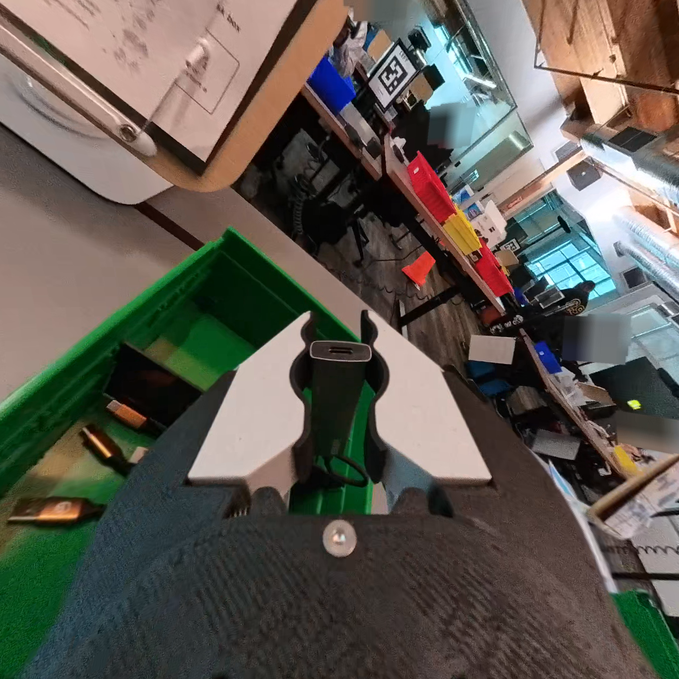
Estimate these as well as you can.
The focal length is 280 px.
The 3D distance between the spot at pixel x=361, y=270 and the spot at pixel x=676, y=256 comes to 5.6 meters.
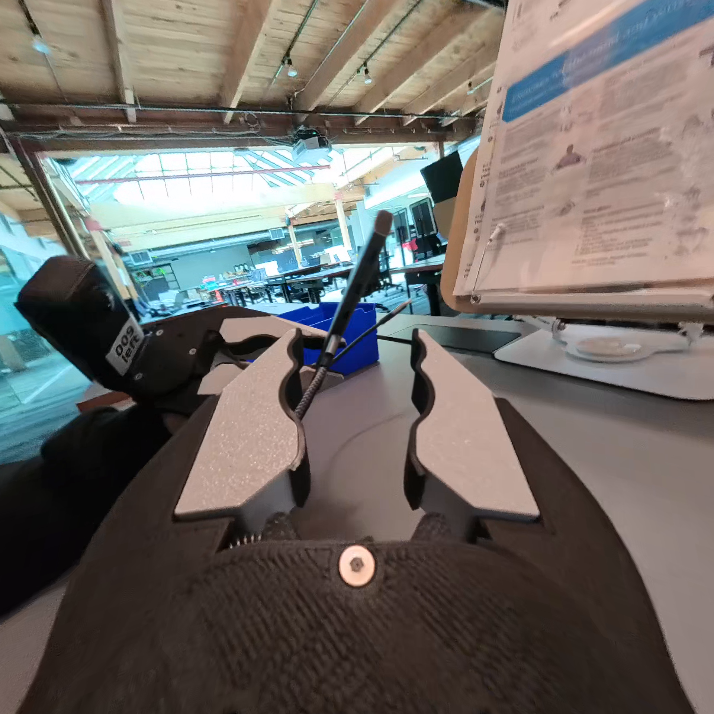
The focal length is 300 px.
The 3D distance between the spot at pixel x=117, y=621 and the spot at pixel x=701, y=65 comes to 0.5 meters.
